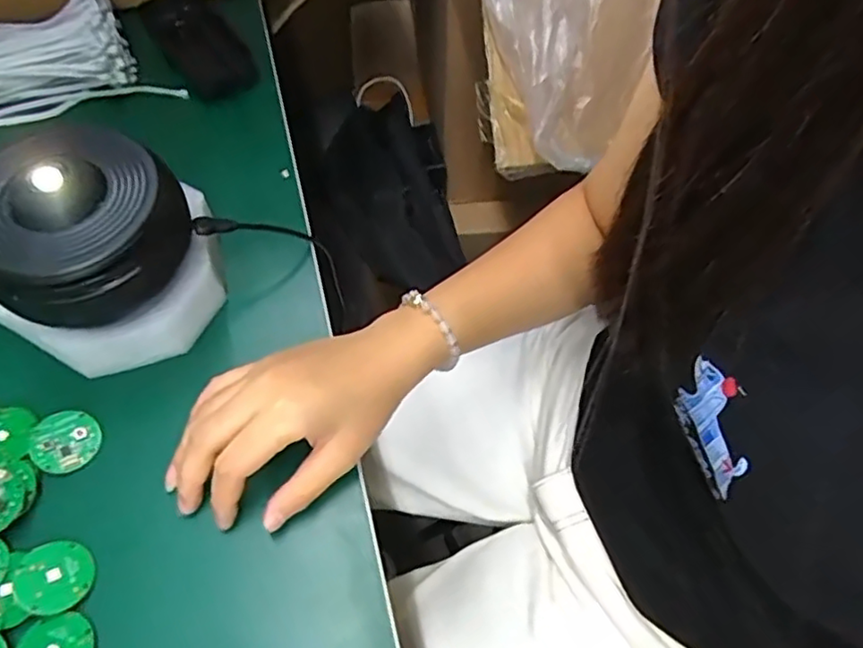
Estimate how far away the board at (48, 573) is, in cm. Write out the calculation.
Edge pixels: (11, 578), (95, 578)
True size: about 4.2 cm
Apparent size = 95 - 11 = 84 px
Focal length: about 640 px
Distance from the camera = focal length * true size / apparent size = 640 * 4.2 / 84 = 32.0 cm
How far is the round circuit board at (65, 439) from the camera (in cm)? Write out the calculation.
Edge pixels: (28, 443), (102, 443)
True size: about 4.1 cm
Apparent size = 102 - 28 = 74 px
Distance from the camera = focal length * true size / apparent size = 640 * 4.1 / 74 = 35.5 cm
